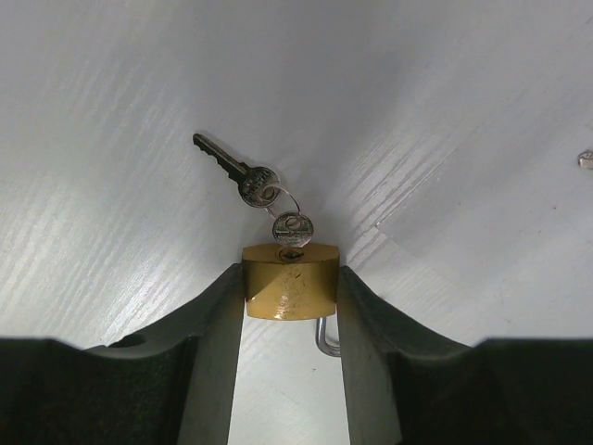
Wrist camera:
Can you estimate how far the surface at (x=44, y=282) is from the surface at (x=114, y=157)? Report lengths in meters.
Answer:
0.071 m
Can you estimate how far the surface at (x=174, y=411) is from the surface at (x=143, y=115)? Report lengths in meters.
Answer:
0.094 m
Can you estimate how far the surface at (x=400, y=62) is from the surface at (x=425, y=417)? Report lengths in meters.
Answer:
0.100 m
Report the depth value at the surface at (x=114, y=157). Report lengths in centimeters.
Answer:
12.1 cm
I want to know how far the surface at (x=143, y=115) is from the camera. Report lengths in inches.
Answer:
4.5 in
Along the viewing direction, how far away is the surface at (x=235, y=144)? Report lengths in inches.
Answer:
4.7 in
